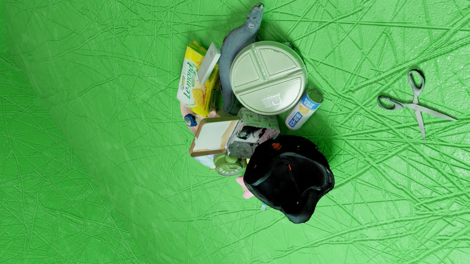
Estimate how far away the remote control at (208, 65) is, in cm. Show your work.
Edges: (217, 45), (199, 81)
Physical size parallel to the image plane ~ 13.0 cm
Apparent size = sqrt((217 - 199)**2 + (81 - 45)**2) = 40 px
Focal length ~ 340 px
Distance from the camera = focal length * physical size / apparent size = 340 * 13.0 / 40 = 110.5 cm
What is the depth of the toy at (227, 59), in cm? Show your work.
Edges: (261, 2), (223, 111)
Physical size parallel to the image plane ~ 35.1 cm
Apparent size = sqrt((261 - 223)**2 + (111 - 2)**2) = 115 px
Distance from the camera = focal length * physical size / apparent size = 340 * 35.1 / 115 = 103.8 cm
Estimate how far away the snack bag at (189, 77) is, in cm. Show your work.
Edges: (206, 50), (193, 112)
Physical size parallel to the image plane ~ 22.8 cm
Apparent size = sqrt((206 - 193)**2 + (112 - 50)**2) = 63 px
Distance from the camera = focal length * physical size / apparent size = 340 * 22.8 / 63 = 123.0 cm
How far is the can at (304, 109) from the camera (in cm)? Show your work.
Edges: (318, 91), (289, 128)
Physical size parallel to the image plane ~ 13.8 cm
Apparent size = sqrt((318 - 289)**2 + (128 - 91)**2) = 47 px
Distance from the camera = focal length * physical size / apparent size = 340 * 13.8 / 47 = 99.8 cm
